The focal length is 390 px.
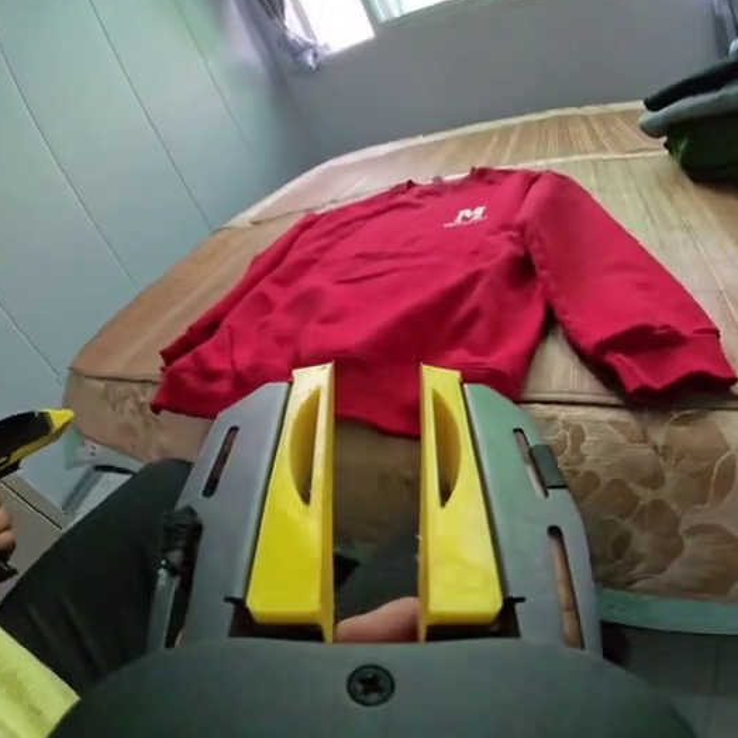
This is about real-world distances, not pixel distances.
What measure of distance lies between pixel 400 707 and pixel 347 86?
3.213 metres

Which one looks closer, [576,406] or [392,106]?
[576,406]

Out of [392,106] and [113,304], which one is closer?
[113,304]

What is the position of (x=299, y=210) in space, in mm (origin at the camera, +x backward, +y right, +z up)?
(-1331, -250, 568)

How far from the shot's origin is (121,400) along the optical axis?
76.7cm

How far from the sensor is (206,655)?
0.045 meters

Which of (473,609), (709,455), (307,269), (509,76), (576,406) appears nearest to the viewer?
(473,609)

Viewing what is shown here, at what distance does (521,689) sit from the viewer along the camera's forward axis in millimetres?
41

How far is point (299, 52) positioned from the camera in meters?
2.403

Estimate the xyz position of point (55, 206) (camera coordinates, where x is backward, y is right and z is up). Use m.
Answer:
(-1.445, -1.513, 0.800)

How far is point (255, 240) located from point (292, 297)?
664 mm

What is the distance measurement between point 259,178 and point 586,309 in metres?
2.652

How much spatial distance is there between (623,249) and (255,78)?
2992 millimetres

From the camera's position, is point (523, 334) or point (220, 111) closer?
point (523, 334)

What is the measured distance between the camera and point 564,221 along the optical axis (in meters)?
0.525

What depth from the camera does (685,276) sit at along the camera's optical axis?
40.3 centimetres

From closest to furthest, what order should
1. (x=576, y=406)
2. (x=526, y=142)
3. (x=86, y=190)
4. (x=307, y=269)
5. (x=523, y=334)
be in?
(x=576, y=406) < (x=523, y=334) < (x=307, y=269) < (x=526, y=142) < (x=86, y=190)

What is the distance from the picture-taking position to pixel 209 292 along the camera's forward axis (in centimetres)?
98.9

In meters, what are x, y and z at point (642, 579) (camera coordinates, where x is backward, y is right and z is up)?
(-0.274, 0.252, -0.191)

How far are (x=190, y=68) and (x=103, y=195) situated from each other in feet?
3.547

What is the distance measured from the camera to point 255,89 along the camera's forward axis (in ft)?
7.824

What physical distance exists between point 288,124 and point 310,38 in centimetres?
71.6

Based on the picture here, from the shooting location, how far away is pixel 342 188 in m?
1.389
